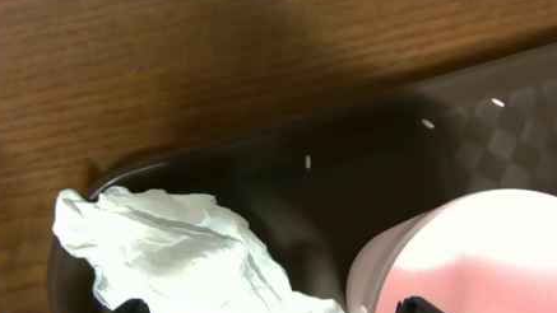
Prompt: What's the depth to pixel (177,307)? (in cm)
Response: 15.5cm

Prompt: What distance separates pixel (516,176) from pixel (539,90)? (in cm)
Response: 4.3cm

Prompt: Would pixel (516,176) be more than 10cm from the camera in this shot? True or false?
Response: True

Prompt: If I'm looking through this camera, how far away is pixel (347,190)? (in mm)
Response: 188mm

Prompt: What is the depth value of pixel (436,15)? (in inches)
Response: 8.1in

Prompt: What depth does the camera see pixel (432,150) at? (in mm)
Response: 192mm

